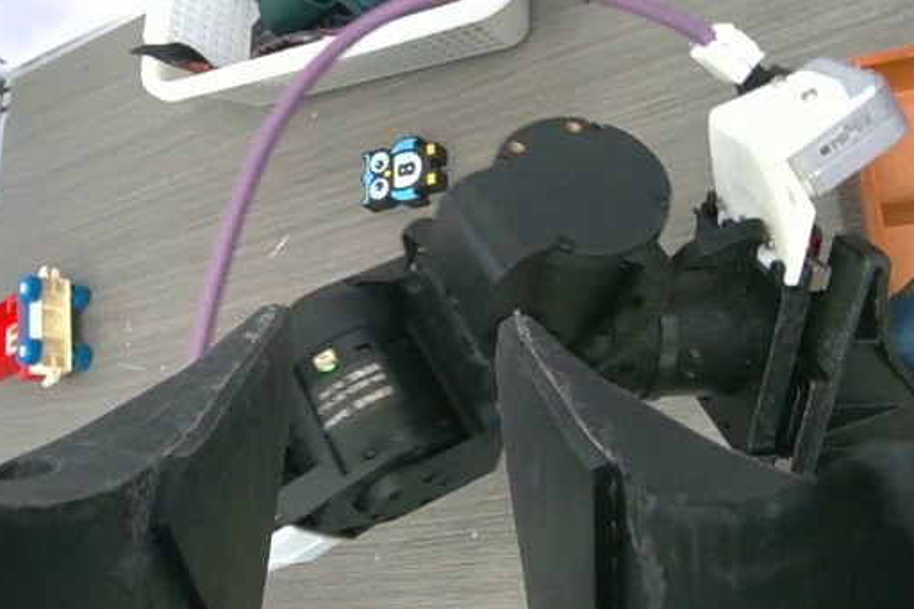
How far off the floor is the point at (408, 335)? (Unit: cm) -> 26.1cm.
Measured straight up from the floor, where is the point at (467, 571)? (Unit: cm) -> 0.0cm.
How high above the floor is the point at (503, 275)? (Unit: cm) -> 30.4cm.
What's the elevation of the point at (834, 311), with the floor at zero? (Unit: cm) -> 19.0cm.
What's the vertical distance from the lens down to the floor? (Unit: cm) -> 50.5cm.
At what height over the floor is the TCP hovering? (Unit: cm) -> 37.8cm.
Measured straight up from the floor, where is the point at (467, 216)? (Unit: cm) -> 30.6cm.
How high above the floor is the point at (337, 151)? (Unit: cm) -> 0.0cm.
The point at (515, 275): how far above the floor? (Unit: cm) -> 30.0cm.
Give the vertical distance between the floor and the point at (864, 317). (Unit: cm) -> 17.7cm.
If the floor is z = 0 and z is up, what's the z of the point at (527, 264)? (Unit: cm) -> 30.2cm.
